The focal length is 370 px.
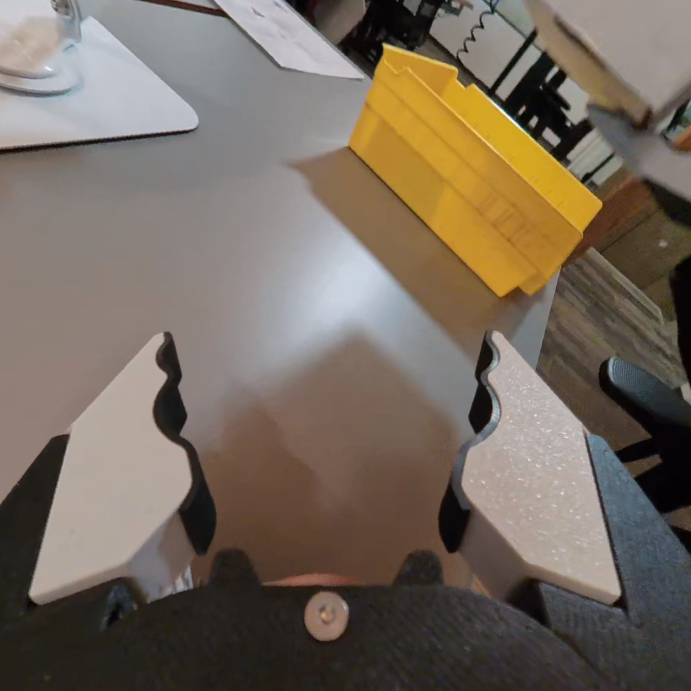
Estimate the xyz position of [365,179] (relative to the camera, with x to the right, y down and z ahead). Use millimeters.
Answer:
(22, -192, 446)

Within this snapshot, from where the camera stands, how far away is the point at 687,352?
0.37 meters

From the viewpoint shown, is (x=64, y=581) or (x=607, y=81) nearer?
(x=64, y=581)

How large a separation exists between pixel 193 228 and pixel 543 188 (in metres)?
0.49

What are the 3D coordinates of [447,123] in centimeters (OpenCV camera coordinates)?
(10.2, -22.2, 39.1)

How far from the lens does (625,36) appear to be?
201 mm

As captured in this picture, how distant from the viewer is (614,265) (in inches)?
153.53

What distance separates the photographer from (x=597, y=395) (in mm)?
2113

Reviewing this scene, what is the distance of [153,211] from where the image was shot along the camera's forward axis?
0.820 feet

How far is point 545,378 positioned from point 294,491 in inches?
80.10

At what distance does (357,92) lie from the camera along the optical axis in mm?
614

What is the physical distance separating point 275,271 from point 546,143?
5084 mm

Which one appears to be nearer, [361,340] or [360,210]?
[361,340]

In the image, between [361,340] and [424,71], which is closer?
[361,340]

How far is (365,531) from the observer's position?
0.19 metres

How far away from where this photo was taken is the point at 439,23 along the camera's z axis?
505.4cm

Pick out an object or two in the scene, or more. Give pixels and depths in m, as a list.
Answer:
- mailer box (642,2): 0.195 m
- yellow bin (469,174): 0.400 m

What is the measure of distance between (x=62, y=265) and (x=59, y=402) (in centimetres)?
8.1
